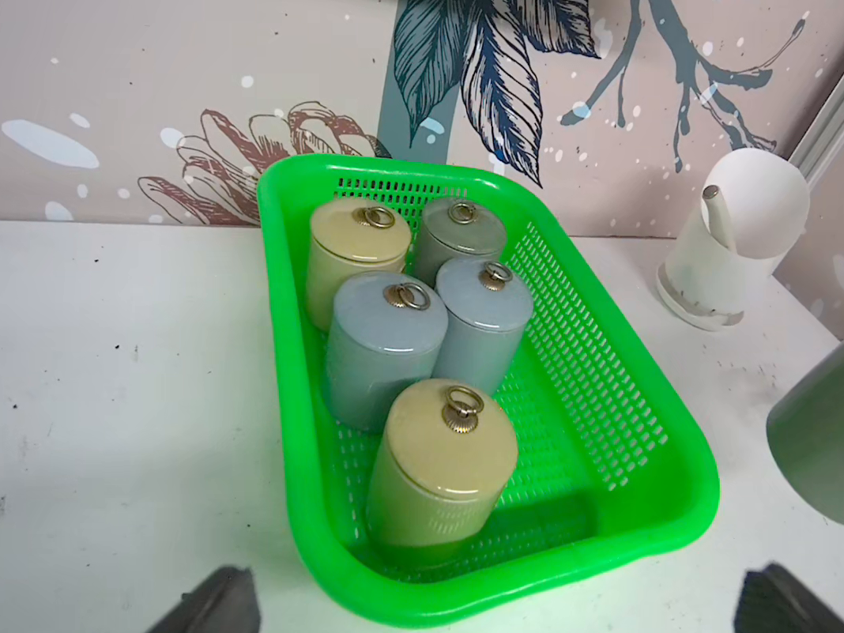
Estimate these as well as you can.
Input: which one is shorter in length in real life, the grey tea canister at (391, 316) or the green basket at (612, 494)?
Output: The grey tea canister
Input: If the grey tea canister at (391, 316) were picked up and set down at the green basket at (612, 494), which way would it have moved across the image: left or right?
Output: Right
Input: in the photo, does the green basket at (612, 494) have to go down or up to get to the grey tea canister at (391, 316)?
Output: Up
